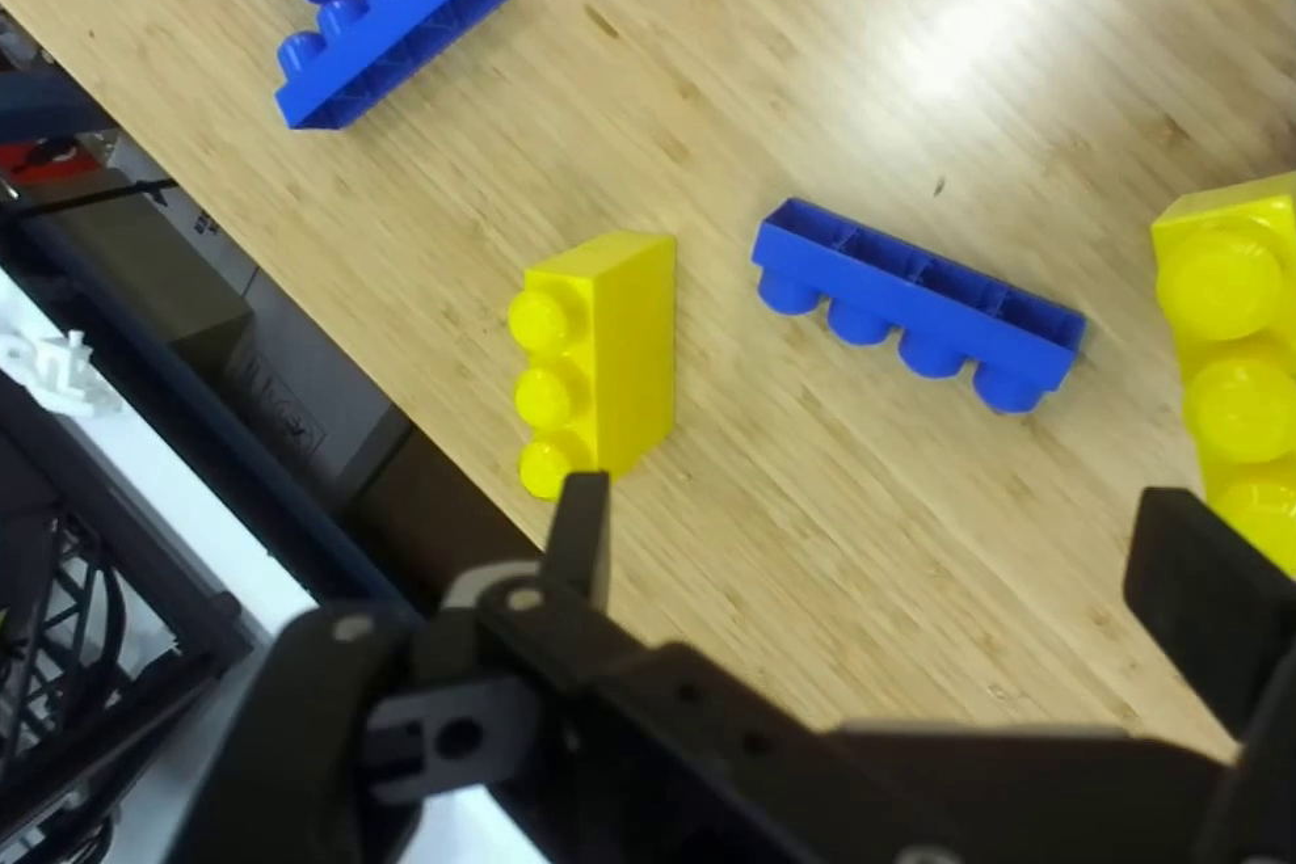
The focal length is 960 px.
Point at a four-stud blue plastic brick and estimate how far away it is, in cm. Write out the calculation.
Position in the image: (913, 306)
Opposite edges: (754, 244), (1067, 374)
Size in the image = √((1067 - 754)² + (374 - 244)²) = 339 px
True size ≈ 13.1 cm
Distance from the camera = focal length × true size / size in the image = 960 × 13.1 / 339 = 37.1 cm
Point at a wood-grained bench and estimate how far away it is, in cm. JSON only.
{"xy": [782, 78], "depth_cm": 40.0}
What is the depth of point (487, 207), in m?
0.488
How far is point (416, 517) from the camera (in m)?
0.917
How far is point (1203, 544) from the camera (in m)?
0.138
